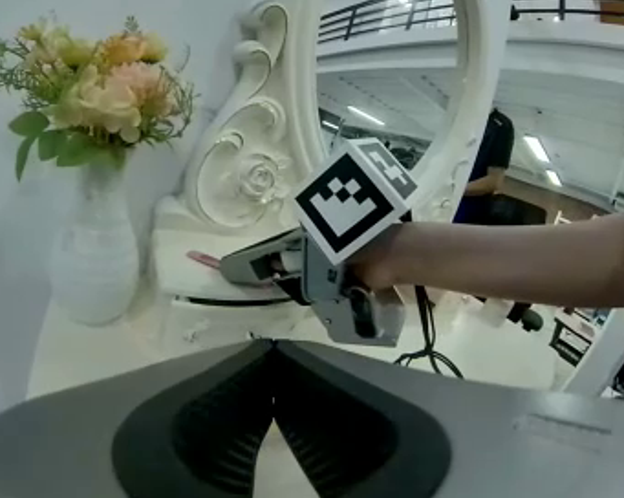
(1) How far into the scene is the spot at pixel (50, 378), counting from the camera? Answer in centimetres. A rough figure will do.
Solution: 18cm.
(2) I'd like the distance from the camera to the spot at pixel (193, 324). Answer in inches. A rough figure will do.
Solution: 10in.
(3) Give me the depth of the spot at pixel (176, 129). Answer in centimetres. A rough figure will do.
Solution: 22cm.
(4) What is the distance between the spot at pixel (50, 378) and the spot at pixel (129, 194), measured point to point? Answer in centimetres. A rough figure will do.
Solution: 23cm.
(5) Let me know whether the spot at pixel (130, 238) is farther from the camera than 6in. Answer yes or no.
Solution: Yes.
